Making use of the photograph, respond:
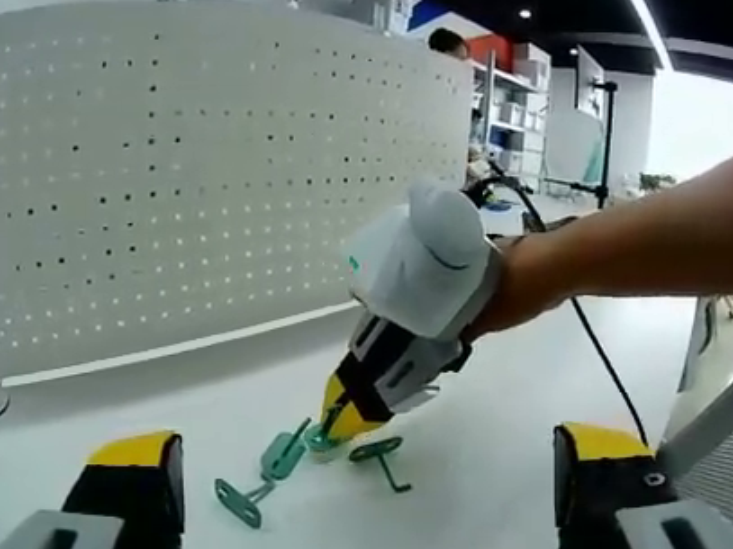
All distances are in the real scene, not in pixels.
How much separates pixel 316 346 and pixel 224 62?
0.328 meters

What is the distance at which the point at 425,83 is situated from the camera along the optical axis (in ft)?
1.616

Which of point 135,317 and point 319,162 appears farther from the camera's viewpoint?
point 319,162

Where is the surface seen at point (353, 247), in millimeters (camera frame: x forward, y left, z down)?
(203, 7, -14)

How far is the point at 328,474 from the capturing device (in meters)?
0.262

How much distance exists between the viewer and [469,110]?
56.6cm

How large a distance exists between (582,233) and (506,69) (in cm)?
514.4

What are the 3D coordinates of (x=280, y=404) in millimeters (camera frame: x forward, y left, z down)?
(335, 80, 121)

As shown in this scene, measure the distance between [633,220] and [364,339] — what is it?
0.197 m

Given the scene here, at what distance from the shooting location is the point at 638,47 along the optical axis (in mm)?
3602

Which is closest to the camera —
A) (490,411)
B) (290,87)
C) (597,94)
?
(490,411)

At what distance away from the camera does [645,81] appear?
381.4 centimetres

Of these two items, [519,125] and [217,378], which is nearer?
[217,378]

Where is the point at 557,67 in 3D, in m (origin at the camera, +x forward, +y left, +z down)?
(4.600, -2.899, -3.083)

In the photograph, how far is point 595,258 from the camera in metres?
0.200

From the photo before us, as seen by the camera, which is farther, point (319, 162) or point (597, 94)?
point (597, 94)

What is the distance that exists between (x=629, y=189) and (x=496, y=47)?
8.252 feet

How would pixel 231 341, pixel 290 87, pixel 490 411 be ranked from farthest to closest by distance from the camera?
pixel 231 341
pixel 290 87
pixel 490 411

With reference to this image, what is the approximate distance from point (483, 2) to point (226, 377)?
4.730 m

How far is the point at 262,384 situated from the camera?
360 millimetres

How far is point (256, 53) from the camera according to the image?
33.6cm

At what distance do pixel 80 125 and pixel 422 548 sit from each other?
1.425 ft

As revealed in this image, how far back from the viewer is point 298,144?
407mm
